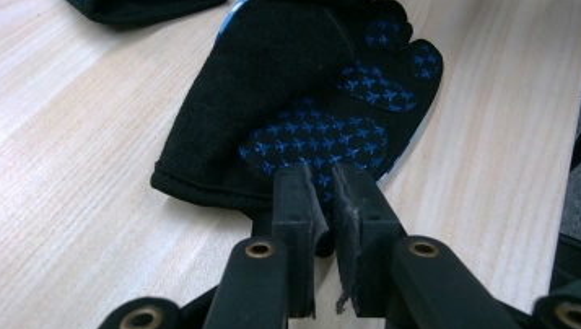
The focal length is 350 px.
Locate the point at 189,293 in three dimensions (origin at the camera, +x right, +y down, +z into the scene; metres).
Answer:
(-0.031, 0.039, 0.107)

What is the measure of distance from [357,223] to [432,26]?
0.440 ft

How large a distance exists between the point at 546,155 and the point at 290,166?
104 millimetres

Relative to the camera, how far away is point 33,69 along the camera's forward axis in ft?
0.50

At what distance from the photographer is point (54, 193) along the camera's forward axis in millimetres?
123

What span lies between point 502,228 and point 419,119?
0.05m

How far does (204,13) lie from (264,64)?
0.08 m

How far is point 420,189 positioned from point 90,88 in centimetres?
13.7

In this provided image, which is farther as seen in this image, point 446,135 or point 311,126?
point 446,135

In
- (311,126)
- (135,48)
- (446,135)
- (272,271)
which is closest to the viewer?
(272,271)

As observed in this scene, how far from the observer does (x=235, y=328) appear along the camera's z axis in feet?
0.16

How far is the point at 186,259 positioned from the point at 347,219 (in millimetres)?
60

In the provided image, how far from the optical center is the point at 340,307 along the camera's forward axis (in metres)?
0.10

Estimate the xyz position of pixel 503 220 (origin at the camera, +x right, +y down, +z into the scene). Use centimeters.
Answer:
(7.3, 1.9, 12.0)

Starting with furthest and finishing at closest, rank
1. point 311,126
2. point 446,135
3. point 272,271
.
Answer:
point 446,135, point 311,126, point 272,271

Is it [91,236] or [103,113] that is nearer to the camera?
[91,236]

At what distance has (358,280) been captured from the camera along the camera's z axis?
0.07 m

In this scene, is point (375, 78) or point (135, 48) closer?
point (375, 78)

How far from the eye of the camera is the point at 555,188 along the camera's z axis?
126 mm

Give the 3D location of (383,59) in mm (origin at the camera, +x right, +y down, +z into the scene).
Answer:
(35, -39, 132)

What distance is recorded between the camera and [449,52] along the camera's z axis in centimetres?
15.9

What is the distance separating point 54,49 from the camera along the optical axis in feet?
0.52

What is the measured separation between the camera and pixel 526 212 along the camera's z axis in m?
0.12
